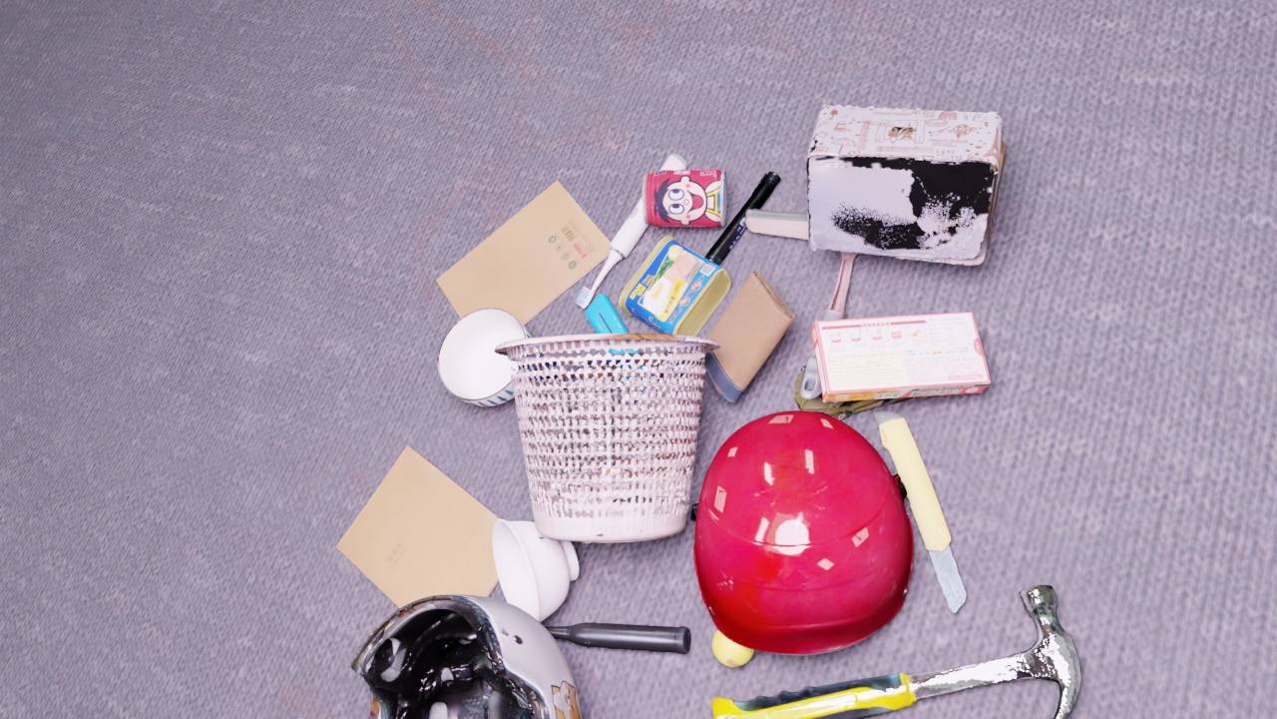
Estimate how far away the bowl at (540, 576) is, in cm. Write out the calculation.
Edges: (535, 524), (535, 619)
True size across the line of sight ~ 9.9 cm
Size in pixels = 619 - 524 = 95 px
Focal length ~ 920 px
Distance = focal length * true size / size in pixels = 920 * 9.9 / 95 = 95.9 cm
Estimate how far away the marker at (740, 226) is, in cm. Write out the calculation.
Edges: (776, 173), (711, 261)
True size across the line of sight ~ 12.7 cm
Size in pixels = sqrt((776 - 711)**2 + (261 - 173)**2) = 109 px
Distance = focal length * true size / size in pixels = 920 * 12.7 / 109 = 107.2 cm
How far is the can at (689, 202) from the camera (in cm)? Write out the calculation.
Edges: (644, 198), (725, 198)
True size across the line of sight ~ 9.3 cm
Size in pixels = 725 - 644 = 81 px
Distance = focal length * true size / size in pixels = 920 * 9.3 / 81 = 105.6 cm
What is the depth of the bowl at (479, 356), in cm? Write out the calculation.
Edges: (484, 308), (484, 406)
True size across the line of sight ~ 11.6 cm
Size in pixels = 406 - 308 = 98 px
Distance = focal length * true size / size in pixels = 920 * 11.6 / 98 = 108.9 cm
